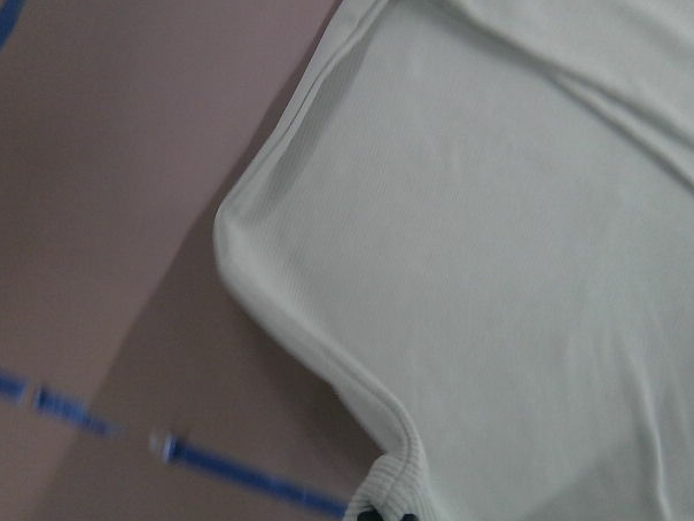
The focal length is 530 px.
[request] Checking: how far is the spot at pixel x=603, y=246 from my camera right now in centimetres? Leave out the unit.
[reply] 38.9
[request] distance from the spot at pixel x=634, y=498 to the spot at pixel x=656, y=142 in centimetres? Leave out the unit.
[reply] 26.4
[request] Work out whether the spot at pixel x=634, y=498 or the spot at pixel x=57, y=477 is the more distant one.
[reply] spot at pixel x=634, y=498
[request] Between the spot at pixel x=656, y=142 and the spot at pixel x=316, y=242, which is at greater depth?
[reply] spot at pixel x=656, y=142
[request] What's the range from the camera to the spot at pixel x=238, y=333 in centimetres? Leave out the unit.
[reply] 30.7
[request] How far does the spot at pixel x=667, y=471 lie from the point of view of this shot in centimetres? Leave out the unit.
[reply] 39.7
